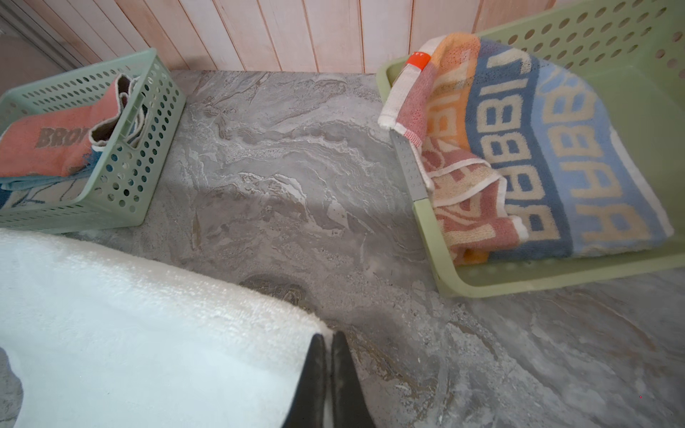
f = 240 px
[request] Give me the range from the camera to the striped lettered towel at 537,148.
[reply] 23.9cm from the camera.
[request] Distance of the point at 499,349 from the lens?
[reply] Looks like 19.1cm.
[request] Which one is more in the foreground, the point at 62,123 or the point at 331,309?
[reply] The point at 331,309 is nearer the lens.
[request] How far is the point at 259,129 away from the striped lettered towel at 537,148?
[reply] I'd say 33.7cm.
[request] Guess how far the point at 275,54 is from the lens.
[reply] It's 39.4cm away.
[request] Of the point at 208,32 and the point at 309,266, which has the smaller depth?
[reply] I'd say the point at 309,266.
